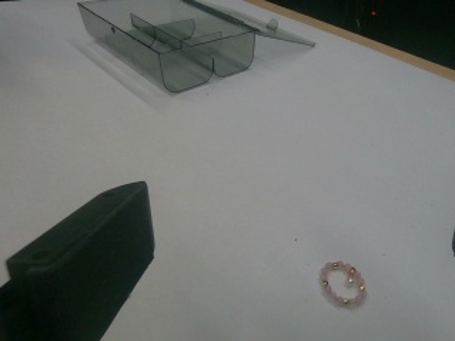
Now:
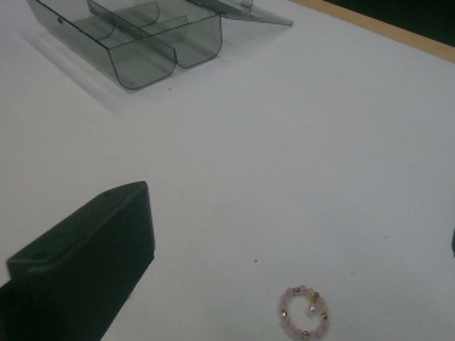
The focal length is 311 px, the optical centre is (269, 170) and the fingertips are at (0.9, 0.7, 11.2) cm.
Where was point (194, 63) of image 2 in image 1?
[228, 73]
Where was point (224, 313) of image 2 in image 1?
[270, 281]
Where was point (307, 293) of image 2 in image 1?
[345, 268]
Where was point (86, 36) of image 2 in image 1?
[138, 42]
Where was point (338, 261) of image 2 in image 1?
[371, 243]
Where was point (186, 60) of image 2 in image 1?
[220, 70]
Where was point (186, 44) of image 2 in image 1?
[219, 57]
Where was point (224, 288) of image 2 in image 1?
[269, 261]
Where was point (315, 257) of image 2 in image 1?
[350, 239]
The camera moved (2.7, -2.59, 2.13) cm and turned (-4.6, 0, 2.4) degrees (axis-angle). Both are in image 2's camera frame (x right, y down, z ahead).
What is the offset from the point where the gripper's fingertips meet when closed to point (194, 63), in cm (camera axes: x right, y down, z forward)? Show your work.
Match in image 1: (228, 73)
Lens distortion: small
With the camera's turn undone = (228, 73) rotated by (4.6, 0, -2.4) degrees = (222, 47)
Parallax in x = 222 − 194 = 28 px
Pixels from centre = 222 − 269 = -47 px
Depth = (focal length × move right − pixels from centre × move ahead) ÷ parallax = (311 × 2.7 − (-47) × 2.13) ÷ 28 = (839.7 − (-100.11)) ÷ 28 = 939.81 ÷ 28 = 33.6 cm
Right of the camera = (x − centre x) × depth ÷ focal length = (194 − 269) × 33.6 ÷ 311 = -8.1 cm
Down from the camera = (y − centre y) × depth ÷ focal length = (63 − 170) × 33.6 ÷ 311 = -11.6 cm
From the fingertips = (right, down, depth) − fingertips = (-8.1, -11.6, 33.6) − (0.9, 0.7, 11.2) = (-9.0, -12.3, 22.4) cm
Would closing now pinch that exact spot? no
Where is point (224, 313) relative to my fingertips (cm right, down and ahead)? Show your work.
Match in image 1: (270, 281)
Lens distortion: small
With the camera's turn undone = (270, 281) rotated by (4.6, 0, -2.4) degrees = (274, 253)
Parallax in y = 253 − 313 = -60 px
Pixels from centre = 253 − 170 = 83 px
Depth = (focal length × move down − pixels from centre × move ahead) ÷ parallax = (311 × (-2.59) − 83 × 2.13) ÷ (-60) = (-805.49 − 176.79) ÷ (-60) = -982.28 ÷ (-60) = 16.4 cm
Right of the camera = (x − centre x) × depth ÷ focal length = (224 − 269) × 16.4 ÷ 311 = -2.4 cm
Down from the camera = (y − centre y) × depth ÷ focal length = (313 − 170) × 16.4 ÷ 311 = 7.5 cm
From the fingertips = (right, down, depth) − fingertips = (-2.4, 7.5, 16.4) − (0.9, 0.7, 11.2) = (-3.3, 6.8, 5.2) cm
Would closing now pinch that exact spot? no
